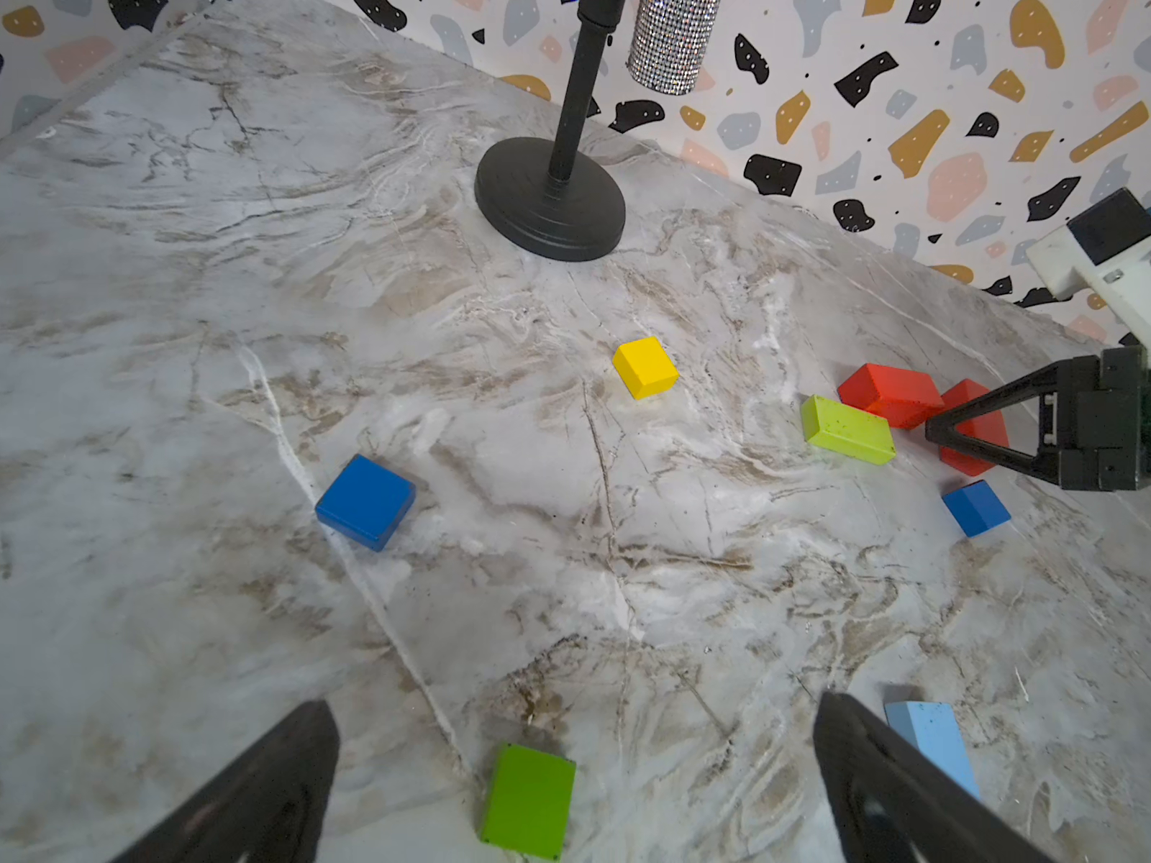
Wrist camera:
Seen by the camera, which item is not farther right, the blue cube located at (978, 510) or the blue block located at (365, 505)?
[A] the blue cube
[B] the blue block
Answer:
[B]
To move the blue cube located at (978, 510) closer to the middle of the picture, which way would it have to go, right or left?
[A] right
[B] left
Answer:
[B]
If two balls were rolled at equal speed straight from the camera, one to the blue cube located at (978, 510) and one to the green block located at (532, 780), which object would be hit first, the blue cube located at (978, 510) or the green block located at (532, 780)?
[A] the blue cube
[B] the green block
Answer:
[B]
